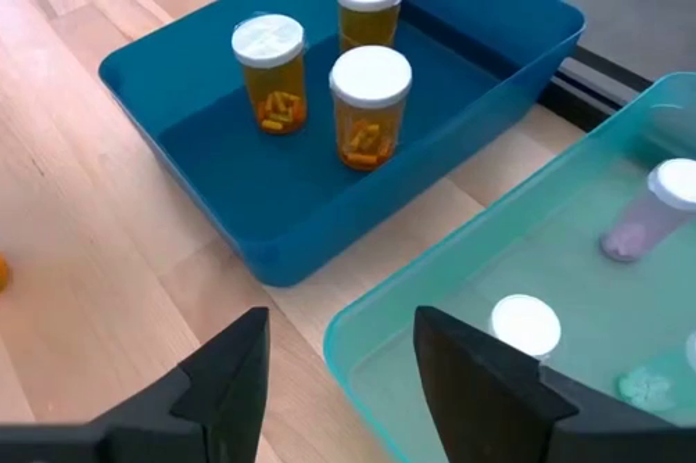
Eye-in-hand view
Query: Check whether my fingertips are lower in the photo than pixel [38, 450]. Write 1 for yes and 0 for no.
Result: 0.
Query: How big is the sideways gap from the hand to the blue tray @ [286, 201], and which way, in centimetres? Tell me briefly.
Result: For the blue tray @ [286, 201]: 1.9 centimeters left.
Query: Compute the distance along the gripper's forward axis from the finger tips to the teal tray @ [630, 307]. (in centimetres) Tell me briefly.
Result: 12.3 centimeters.
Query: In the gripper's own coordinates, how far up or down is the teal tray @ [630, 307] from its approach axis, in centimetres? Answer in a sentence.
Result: The gripper's vertical error to the teal tray @ [630, 307], expressed in its own frame, is 5.9 centimeters down.
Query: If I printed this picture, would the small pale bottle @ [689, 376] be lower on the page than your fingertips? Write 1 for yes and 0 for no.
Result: 1.
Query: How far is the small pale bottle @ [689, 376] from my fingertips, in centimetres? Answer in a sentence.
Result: It's 17.0 centimeters.
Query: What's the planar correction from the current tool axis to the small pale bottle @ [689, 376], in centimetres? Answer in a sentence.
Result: Move the gripper 15.0 centimeters right and 5.7 centimeters down.
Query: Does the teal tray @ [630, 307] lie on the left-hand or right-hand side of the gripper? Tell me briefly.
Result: From what I can see, right.
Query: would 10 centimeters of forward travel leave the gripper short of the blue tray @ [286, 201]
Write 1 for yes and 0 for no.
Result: 1
